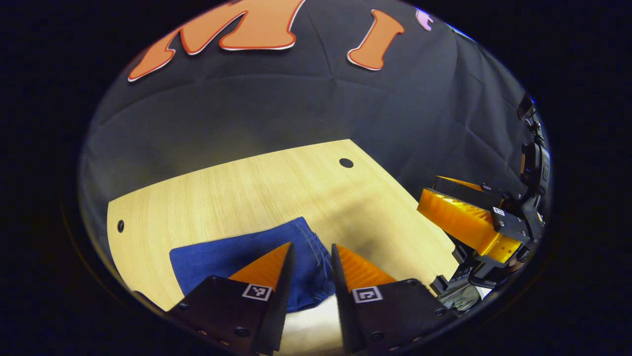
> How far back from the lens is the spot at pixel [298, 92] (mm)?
358 mm
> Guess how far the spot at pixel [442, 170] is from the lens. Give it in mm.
596 mm
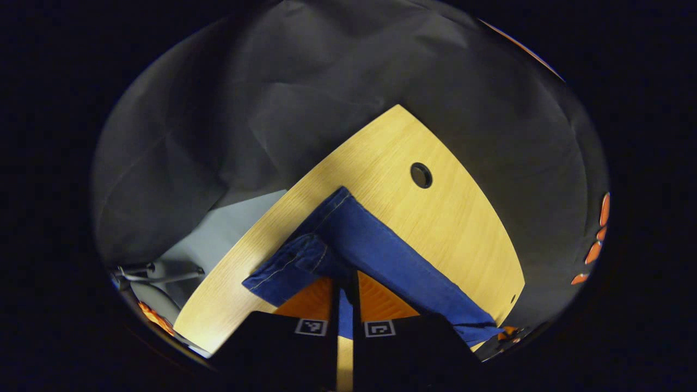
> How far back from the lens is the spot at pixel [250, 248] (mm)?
194 mm
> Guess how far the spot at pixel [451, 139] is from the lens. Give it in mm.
368 mm
